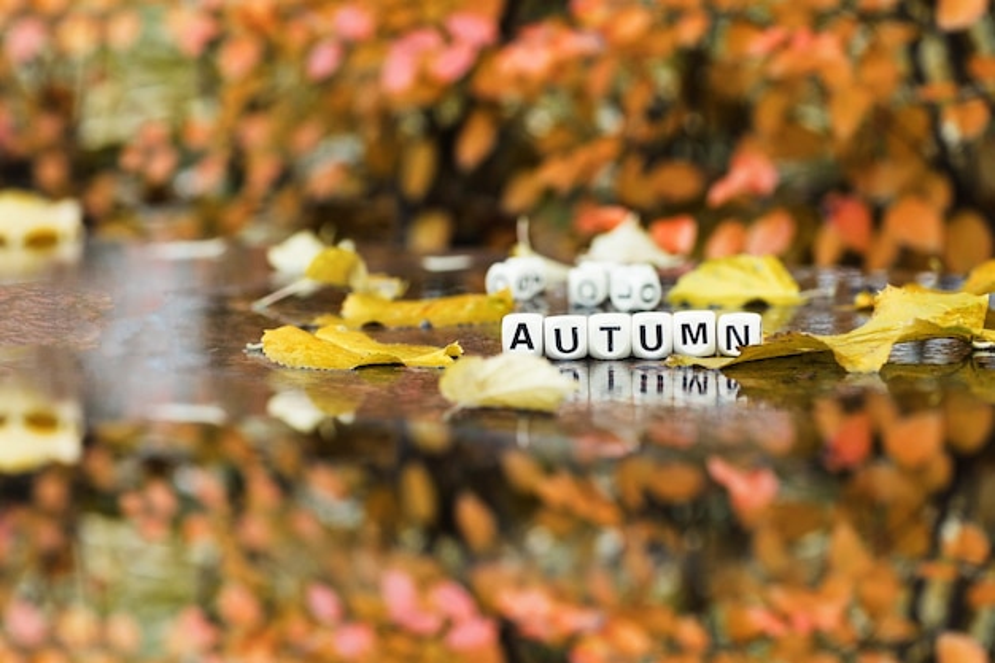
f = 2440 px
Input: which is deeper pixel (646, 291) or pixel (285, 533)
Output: It's pixel (646, 291).
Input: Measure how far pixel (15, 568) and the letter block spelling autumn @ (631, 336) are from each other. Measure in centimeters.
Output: ~15.0 cm
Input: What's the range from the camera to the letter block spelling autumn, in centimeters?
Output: 56.6 cm from the camera.
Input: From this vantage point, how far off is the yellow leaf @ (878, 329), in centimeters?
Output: Estimated at 56.8 cm.
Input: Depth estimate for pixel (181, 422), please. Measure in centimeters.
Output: Close to 49.8 cm.
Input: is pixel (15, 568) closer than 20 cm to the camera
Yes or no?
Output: No
